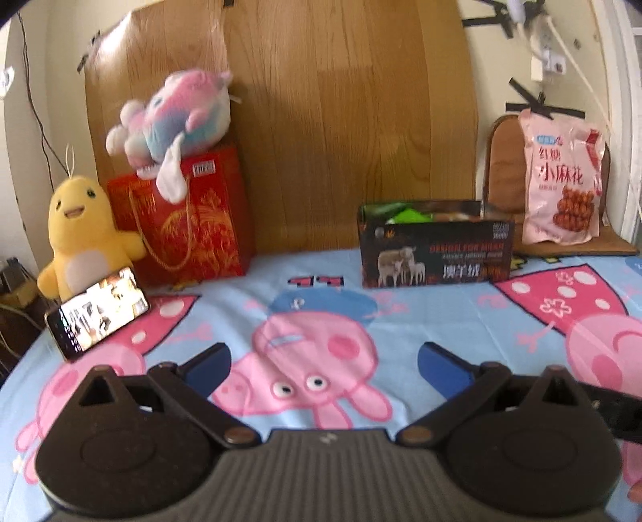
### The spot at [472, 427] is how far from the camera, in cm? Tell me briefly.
Approximately 6 cm.

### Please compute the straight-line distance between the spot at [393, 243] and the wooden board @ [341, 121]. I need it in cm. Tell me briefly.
approx 23 cm

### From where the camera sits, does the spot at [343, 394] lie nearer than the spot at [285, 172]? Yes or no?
Yes

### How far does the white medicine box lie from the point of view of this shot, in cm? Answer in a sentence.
I don't see the white medicine box anywhere in the frame.

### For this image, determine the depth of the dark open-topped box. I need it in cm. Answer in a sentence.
I'd estimate 33 cm.

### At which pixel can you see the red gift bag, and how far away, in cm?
[188, 225], 38 cm

